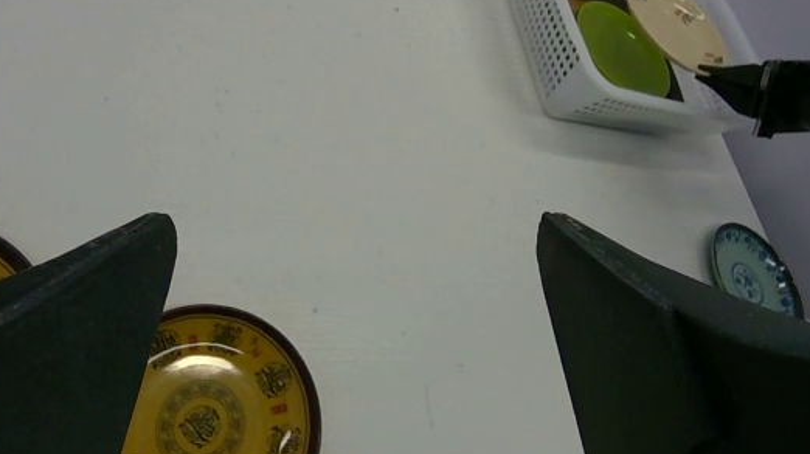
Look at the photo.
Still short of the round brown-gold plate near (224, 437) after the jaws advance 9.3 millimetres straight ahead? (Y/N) Y
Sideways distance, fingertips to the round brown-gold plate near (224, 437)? To line the gripper up with the round brown-gold plate near (224, 437), it needs to move 9.0 centimetres to the left.
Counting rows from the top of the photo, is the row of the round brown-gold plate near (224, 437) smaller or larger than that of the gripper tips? The row number is larger for the round brown-gold plate near (224, 437).
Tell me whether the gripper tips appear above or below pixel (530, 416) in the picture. The gripper tips appear above pixel (530, 416) in the picture.
